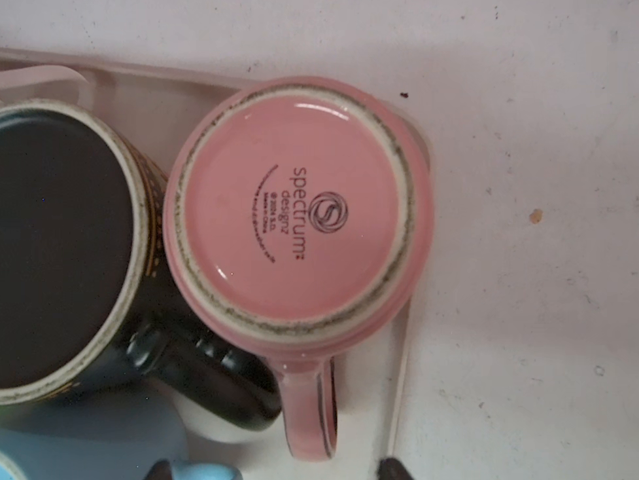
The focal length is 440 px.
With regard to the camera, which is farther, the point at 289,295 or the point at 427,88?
the point at 427,88

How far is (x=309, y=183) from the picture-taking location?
0.447ft

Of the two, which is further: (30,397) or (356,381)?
(356,381)

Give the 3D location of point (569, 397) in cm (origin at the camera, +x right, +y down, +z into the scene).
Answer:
(12.0, 7.2, 23.4)

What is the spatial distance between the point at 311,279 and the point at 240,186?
3.6 centimetres

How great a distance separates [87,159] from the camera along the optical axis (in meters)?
0.146

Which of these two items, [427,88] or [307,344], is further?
[427,88]

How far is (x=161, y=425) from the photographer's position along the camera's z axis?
0.704ft

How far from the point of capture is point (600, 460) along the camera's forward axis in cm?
22.8

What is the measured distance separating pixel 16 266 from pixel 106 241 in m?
0.035

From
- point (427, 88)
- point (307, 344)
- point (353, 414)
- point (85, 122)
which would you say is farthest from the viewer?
point (427, 88)

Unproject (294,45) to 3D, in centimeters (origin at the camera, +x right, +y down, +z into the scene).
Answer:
(-1.8, -11.6, 27.8)

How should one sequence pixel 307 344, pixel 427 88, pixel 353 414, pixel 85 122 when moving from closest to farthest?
pixel 307 344
pixel 85 122
pixel 353 414
pixel 427 88

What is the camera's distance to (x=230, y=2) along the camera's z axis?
287 mm

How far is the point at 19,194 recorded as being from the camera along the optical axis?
5.77 inches

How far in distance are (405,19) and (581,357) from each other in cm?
20.1

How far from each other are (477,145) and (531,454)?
0.497ft

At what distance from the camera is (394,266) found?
0.424 ft

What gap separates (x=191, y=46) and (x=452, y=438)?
0.266 metres

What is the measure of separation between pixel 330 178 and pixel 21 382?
11.7 centimetres

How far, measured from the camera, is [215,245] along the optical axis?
133 mm

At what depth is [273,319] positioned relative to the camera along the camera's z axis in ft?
0.417

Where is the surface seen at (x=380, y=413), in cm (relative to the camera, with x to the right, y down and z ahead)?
(2.9, 8.3, 23.2)
